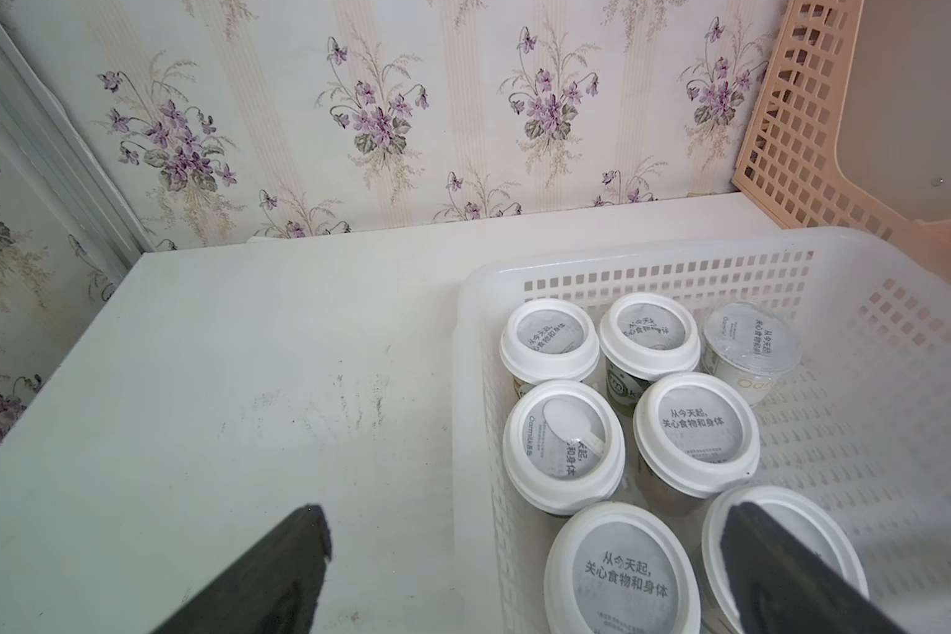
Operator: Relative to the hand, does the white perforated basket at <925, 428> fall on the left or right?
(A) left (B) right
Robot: (B)
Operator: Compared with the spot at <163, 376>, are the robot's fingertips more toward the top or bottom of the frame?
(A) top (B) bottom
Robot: (B)
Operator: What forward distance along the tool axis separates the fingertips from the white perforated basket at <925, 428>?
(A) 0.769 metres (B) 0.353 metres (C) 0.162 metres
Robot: (C)
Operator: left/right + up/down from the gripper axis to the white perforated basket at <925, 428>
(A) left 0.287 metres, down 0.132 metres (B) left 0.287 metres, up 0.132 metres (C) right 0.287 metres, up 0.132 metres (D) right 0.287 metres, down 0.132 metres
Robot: (D)
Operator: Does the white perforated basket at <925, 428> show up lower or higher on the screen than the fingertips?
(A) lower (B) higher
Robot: (B)
